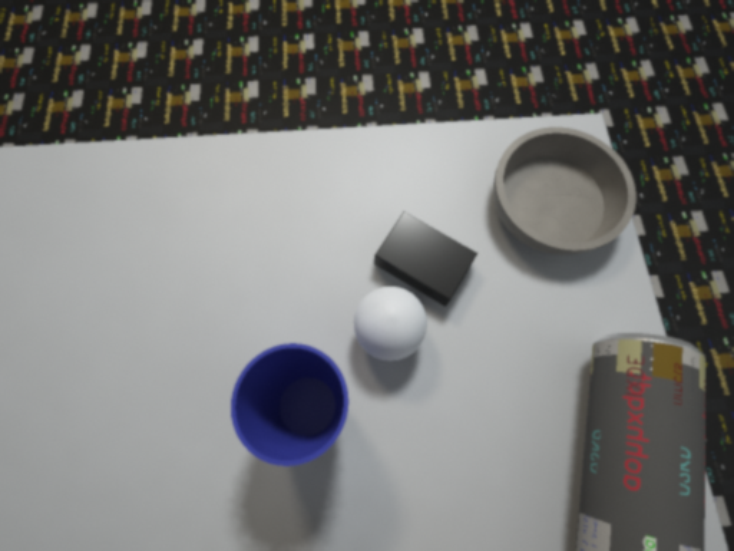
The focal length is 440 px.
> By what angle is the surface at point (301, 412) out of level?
0 deg
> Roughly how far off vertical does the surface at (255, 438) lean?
4 deg
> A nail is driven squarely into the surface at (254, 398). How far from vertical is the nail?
84 deg
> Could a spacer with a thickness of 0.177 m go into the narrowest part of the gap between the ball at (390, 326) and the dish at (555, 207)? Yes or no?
No
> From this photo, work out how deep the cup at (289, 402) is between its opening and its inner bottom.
0.065 m
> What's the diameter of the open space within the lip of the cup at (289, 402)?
0.048 m
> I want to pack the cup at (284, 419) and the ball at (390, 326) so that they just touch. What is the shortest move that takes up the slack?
0.023 m
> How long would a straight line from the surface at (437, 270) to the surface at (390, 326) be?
0.056 m
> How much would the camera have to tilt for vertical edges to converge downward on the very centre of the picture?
18 deg
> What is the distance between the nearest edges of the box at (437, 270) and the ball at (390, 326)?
0.011 m
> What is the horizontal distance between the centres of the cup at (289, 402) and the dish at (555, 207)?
0.213 m
